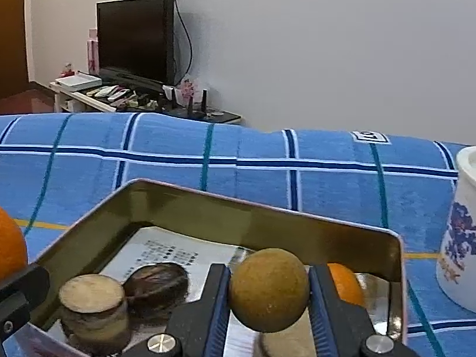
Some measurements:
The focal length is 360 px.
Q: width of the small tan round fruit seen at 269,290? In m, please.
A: 0.025 m
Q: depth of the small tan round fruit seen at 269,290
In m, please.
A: 0.105 m
